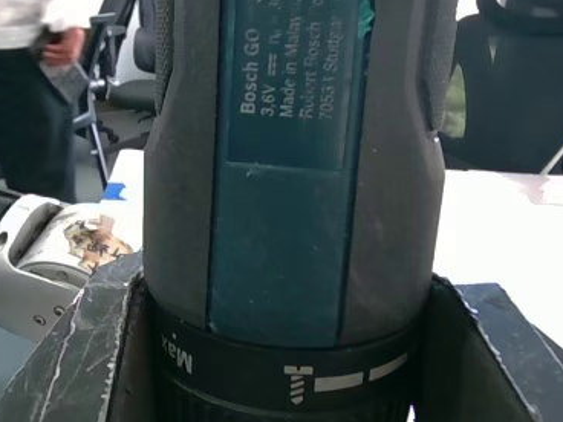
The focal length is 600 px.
Pixel column 139, row 386 or pixel column 551, row 256: which one is nearer the camera? -> pixel column 139, row 386
How far off is pixel column 502, row 320 from pixel column 363, row 172? -> about 2.5 cm
Range to pixel column 101, row 383? -> about 6.1 cm
What is the depth value of pixel column 66, row 381? -> about 6.1 cm
What distance is there between pixel column 442, row 404 and pixel column 139, row 386? -> about 3.8 cm
Estimate depth: pixel column 502, row 320. -> about 7.3 cm
If I'm looking through this camera, how far away is pixel column 363, row 172? -> about 6.5 cm
Estimate depth: pixel column 442, row 404. -> about 7.8 cm
